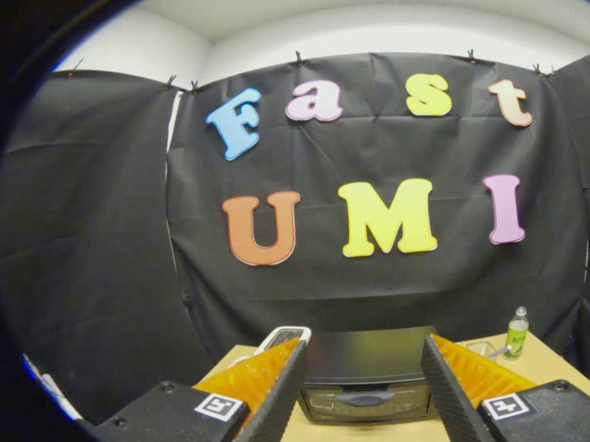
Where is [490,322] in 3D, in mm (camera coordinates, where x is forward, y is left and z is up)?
(725, -771, -477)

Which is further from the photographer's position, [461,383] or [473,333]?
[473,333]

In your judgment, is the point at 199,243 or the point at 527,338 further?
the point at 199,243

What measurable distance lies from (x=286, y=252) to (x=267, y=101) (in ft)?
2.608

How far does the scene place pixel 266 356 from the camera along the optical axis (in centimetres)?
12.1

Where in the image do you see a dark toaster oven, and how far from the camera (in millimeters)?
(365, 377), 374 millimeters

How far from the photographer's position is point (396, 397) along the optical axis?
0.342m

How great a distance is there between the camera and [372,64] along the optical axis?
0.925 m

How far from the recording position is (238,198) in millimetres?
1068

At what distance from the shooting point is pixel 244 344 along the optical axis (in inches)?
40.61

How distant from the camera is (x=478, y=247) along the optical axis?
764mm

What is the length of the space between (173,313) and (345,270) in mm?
865

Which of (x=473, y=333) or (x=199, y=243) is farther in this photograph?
(x=199, y=243)

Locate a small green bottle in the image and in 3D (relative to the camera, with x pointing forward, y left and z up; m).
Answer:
[517,331], at (0.426, -0.585, -0.350)

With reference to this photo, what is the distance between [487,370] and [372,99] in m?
1.105

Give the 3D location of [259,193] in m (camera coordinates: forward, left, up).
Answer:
(1.042, 0.151, 0.132)

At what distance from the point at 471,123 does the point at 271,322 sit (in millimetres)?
1271

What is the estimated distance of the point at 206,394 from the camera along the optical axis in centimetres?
7.1

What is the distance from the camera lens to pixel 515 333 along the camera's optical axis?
0.429 meters
